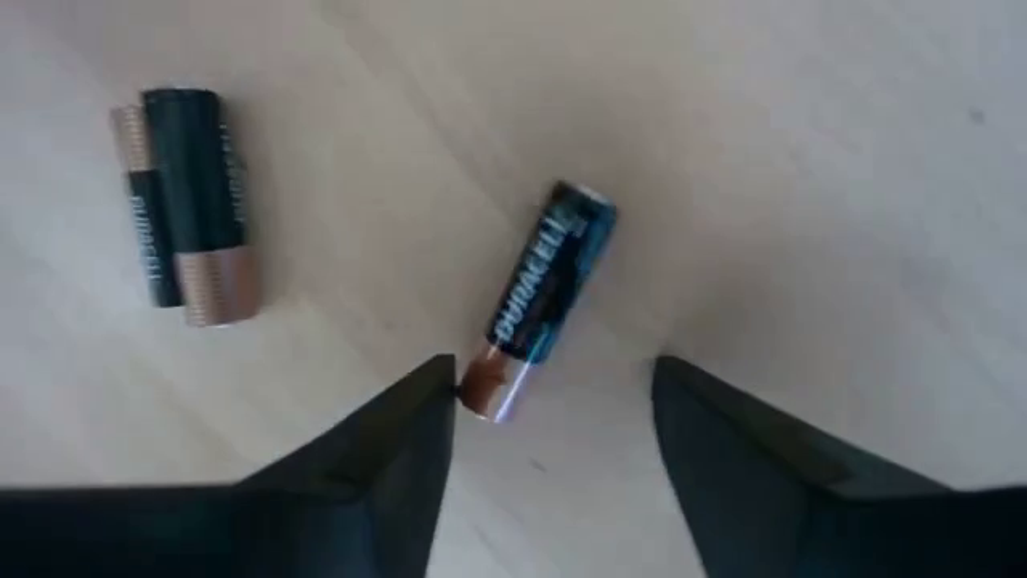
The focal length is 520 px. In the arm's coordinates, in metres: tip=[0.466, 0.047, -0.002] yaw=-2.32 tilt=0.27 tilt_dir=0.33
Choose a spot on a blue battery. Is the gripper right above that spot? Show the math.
Blue battery: pixel (538, 301)
Spot straight below the gripper: (561, 371)
Error right in the image ≈ -0.003 m
Error up in the image ≈ 0.019 m
Image right, in the arm's axes = (cos(yaw), sin(yaw)) = (cos(-2.32), sin(-2.32)) = (-0.681, -0.732)
Image up, in the arm's axes = (-sin(yaw), cos(yaw)) = (0.732, -0.681)
Move = error right × image right + error up × image up = -0.003 × (-0.681, -0.732) + 0.019 × (0.732, -0.681) = (0.016, -0.011) m
New position = tip + move = (0.466, 0.047) + (0.016, -0.011) = (0.482, 0.036) m
Distance to move = √(0.016² + (-0.011)²) = 0.019 m
Lined up (within 0.02 m)? 0.019 < 0.02, so yes
